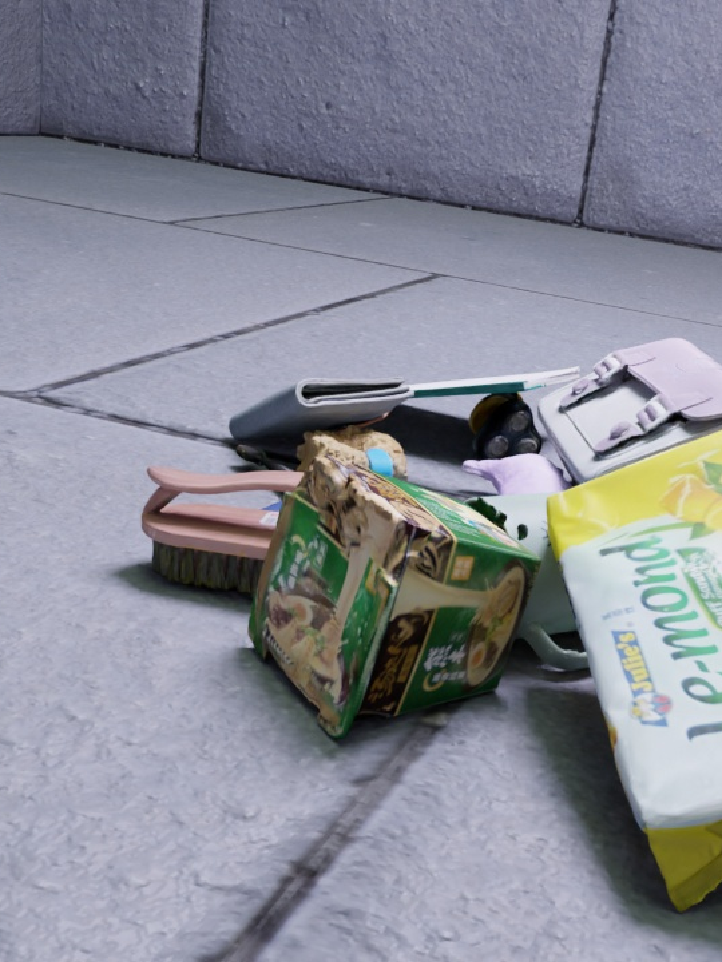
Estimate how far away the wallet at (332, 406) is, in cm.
96.8
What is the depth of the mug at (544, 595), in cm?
71.5
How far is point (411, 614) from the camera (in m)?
0.584
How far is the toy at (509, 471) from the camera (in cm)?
91.5
